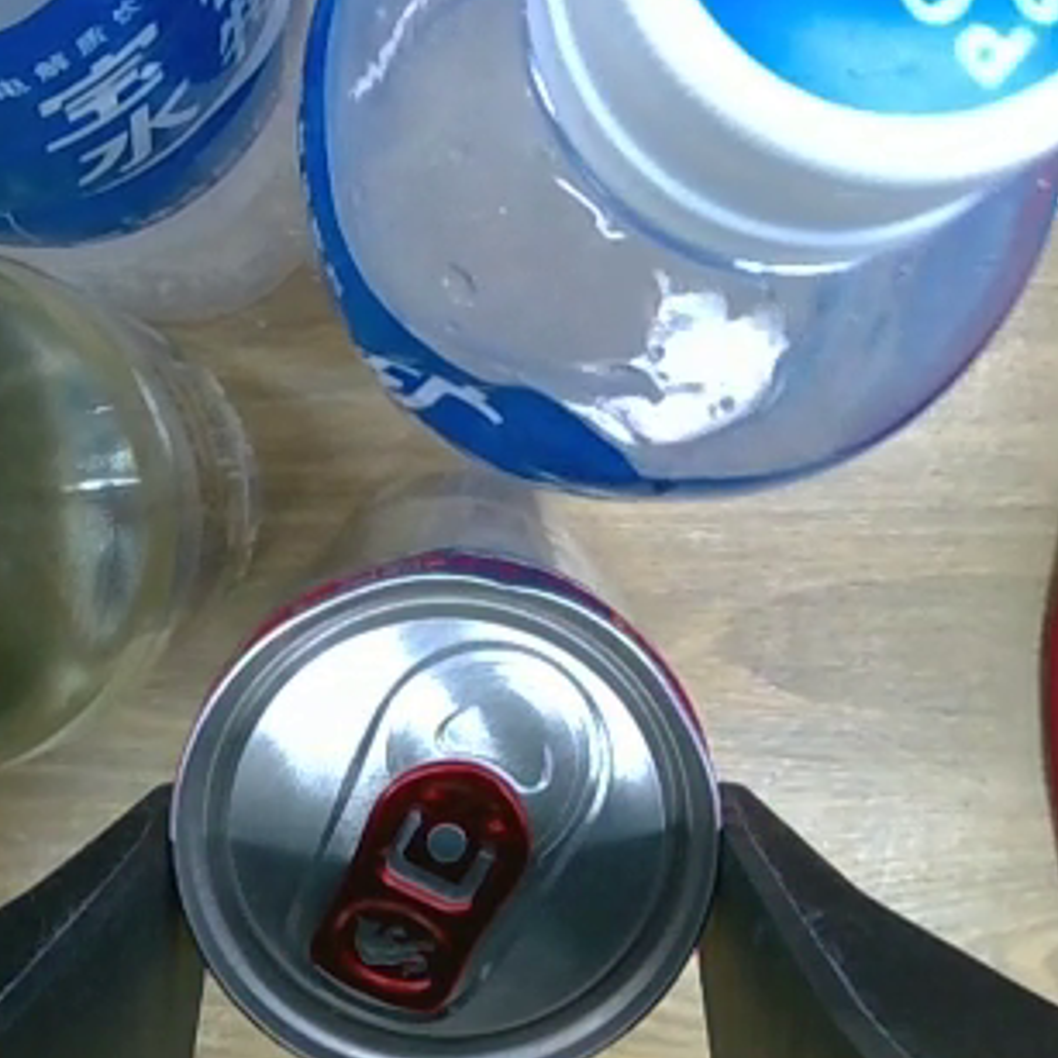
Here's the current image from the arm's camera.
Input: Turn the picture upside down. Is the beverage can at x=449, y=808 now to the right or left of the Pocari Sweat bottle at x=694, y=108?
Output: right
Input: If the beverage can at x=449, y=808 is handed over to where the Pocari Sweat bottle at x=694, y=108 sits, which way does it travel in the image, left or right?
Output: right
